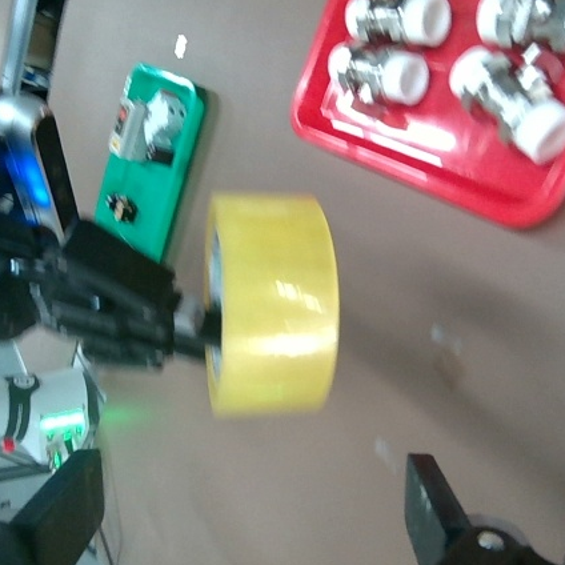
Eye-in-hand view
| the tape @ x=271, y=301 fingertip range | 118 mm |
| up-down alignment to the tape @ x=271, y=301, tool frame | up: 34 mm |
